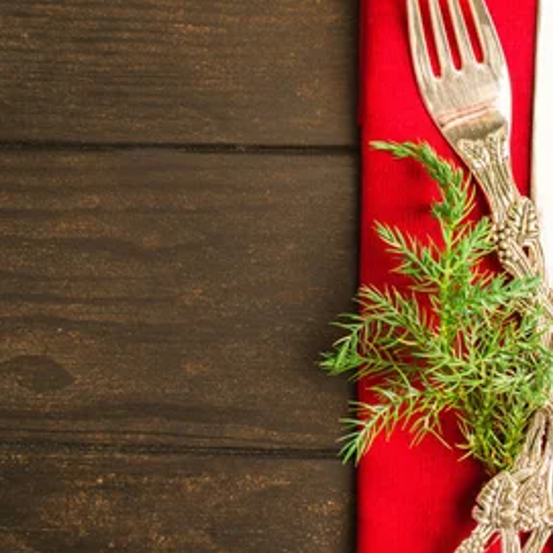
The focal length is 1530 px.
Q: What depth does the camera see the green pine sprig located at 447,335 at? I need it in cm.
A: about 47.1 centimetres
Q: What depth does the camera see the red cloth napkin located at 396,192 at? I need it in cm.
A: about 49.4 centimetres
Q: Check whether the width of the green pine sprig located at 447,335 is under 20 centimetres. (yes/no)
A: yes
